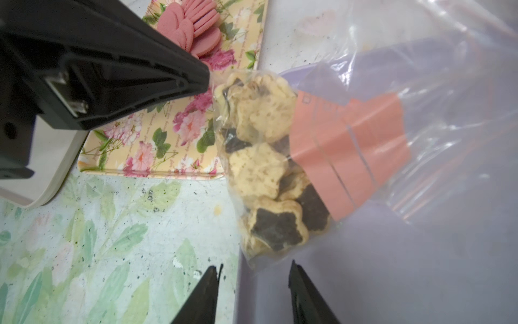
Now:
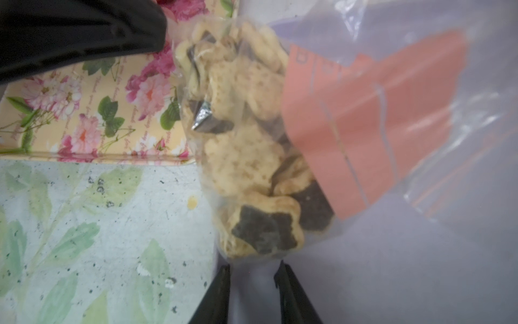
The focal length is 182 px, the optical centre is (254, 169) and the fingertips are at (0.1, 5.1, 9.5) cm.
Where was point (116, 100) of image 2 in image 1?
[166, 130]
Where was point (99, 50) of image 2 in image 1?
[167, 95]
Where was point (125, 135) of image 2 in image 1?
[170, 157]
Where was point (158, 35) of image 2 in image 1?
[204, 82]
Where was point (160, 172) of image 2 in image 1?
[194, 186]
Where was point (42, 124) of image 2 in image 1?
[113, 148]
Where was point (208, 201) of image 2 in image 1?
[231, 208]
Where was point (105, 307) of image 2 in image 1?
[147, 291]
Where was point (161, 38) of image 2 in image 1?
[206, 84]
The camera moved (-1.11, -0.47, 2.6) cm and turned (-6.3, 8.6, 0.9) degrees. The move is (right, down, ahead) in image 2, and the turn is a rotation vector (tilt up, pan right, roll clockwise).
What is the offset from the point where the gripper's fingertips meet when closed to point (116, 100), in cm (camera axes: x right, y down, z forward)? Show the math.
Same point in image 1: (166, 130)
Lens distortion: small
Corrected for the turn = (166, 130) rotated by (6.3, -8.6, -0.9) degrees = (125, 106)
Disparity in x = 125 − 116 = 9 px, too small to triangulate
Estimated depth ≈ 15.2 cm
Right of the camera ≈ -11.5 cm
Down from the camera ≈ -5.4 cm
From the fingertips = (right, down, depth) − fingertips = (-11.5, -5.4, 15.2) − (0.1, 5.1, 9.5) = (-11.6, -10.5, 5.7) cm
Would the fingertips close on that exact spot? no
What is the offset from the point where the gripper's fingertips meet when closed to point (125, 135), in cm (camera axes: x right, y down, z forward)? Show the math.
Same point in image 1: (170, 157)
Lens distortion: small
Corrected for the turn = (170, 157) rotated by (6.3, -8.6, -0.9) degrees = (132, 136)
Disparity in x = 132 − 125 = 7 px, too small to triangulate
Estimated depth ≈ 14.2 cm
Right of the camera ≈ -10.1 cm
Down from the camera ≈ -2.5 cm
From the fingertips = (right, down, depth) − fingertips = (-10.1, -2.5, 14.2) − (0.1, 5.1, 9.5) = (-10.2, -7.6, 4.7) cm
Would the fingertips close on that exact spot? no
